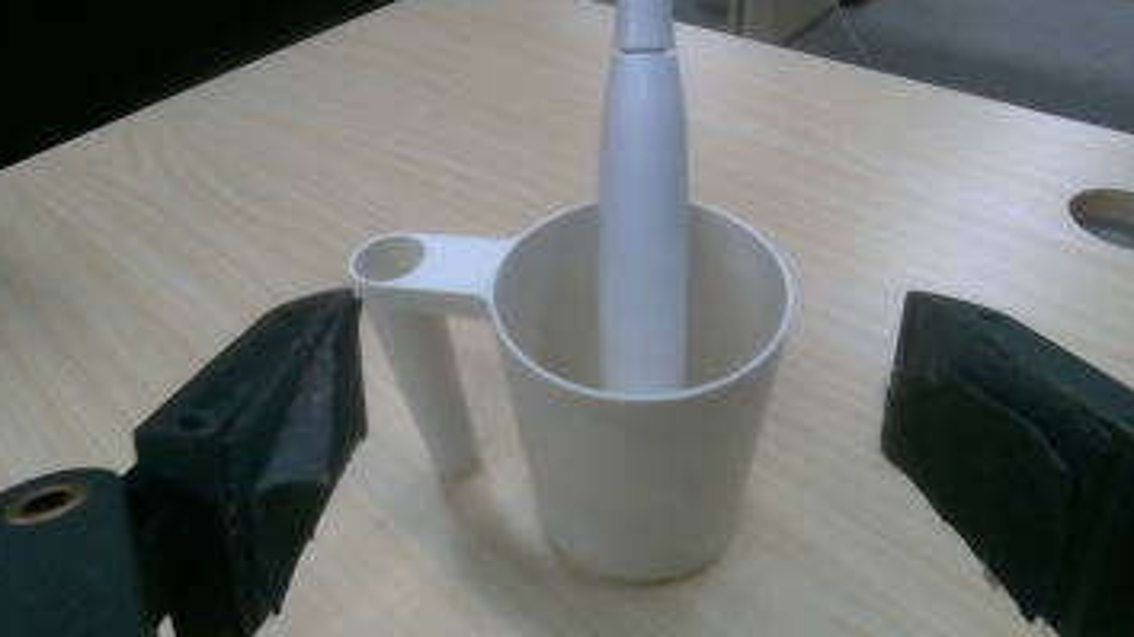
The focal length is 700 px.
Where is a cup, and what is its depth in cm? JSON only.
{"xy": [642, 488], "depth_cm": 17.4}
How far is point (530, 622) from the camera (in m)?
0.211
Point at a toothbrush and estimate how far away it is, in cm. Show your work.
Position in the image: (642, 148)
Opposite edges: (600, 144), (687, 144)
Apparent size = 687 − 600 = 87 px
Actual size ≈ 2.2 cm
Distance = focal length × actual size ÷ apparent size = 700 × 2.2 ÷ 87 = 17.7 cm
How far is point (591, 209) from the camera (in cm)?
20.1
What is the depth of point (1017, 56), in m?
1.855
